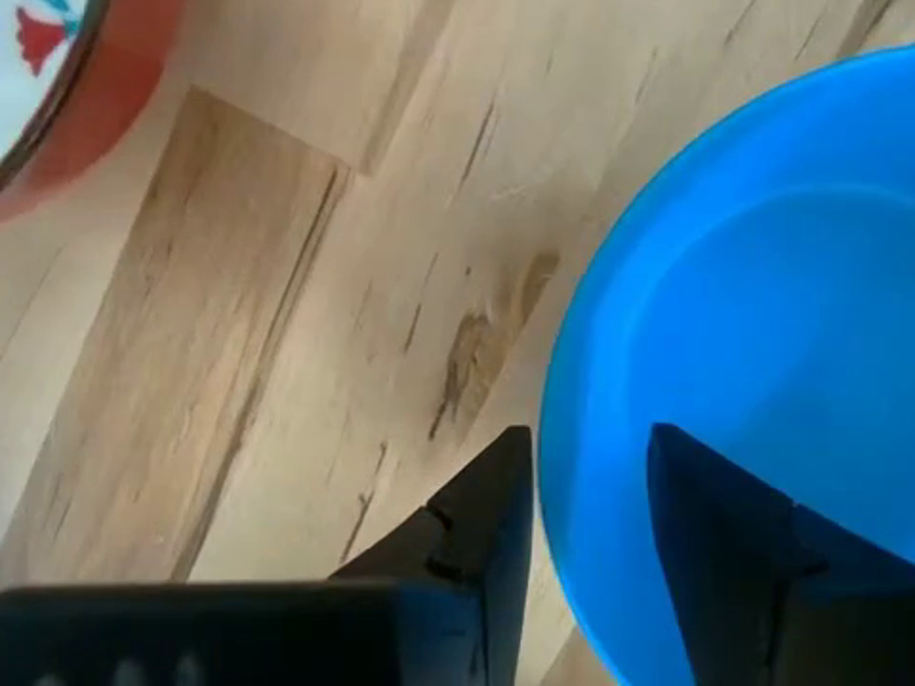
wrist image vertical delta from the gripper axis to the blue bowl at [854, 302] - up: 0.02 meters
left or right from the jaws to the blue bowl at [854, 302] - right
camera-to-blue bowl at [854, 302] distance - 0.13 meters
